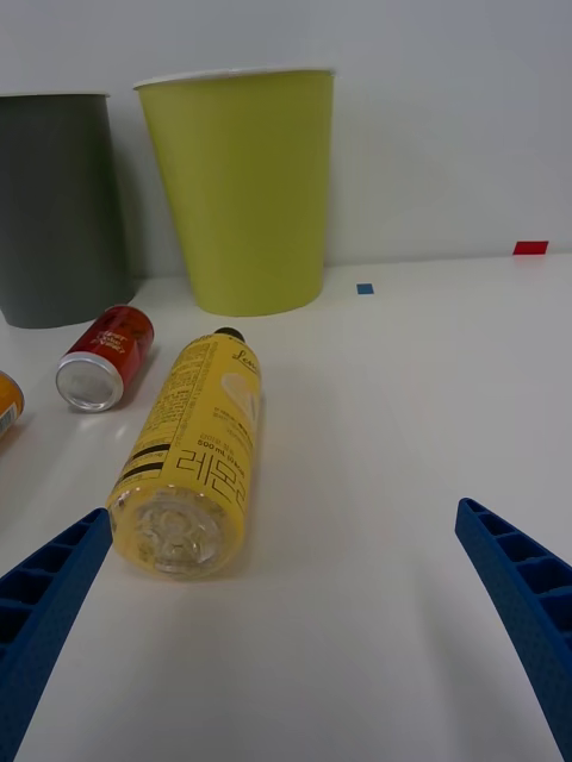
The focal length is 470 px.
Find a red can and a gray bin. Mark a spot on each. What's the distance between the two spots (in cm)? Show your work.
Red can: pixel (106, 358), depth ≈ 35.5 cm
Gray bin: pixel (54, 208), depth ≈ 47.6 cm
Difference in the image plane ≈ 18.9 cm
Depth difference = 47.6 - 35.5 = 12.1 cm
Straight-line distance = √(difference in the image plane² + depth difference²) = √(18.9² + 12.1²) = 22.4 cm
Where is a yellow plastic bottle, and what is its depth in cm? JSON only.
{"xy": [197, 453], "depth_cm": 21.5}
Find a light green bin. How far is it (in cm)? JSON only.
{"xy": [244, 192], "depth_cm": 45.2}
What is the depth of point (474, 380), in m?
0.373
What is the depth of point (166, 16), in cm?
51.2
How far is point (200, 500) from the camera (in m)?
0.202
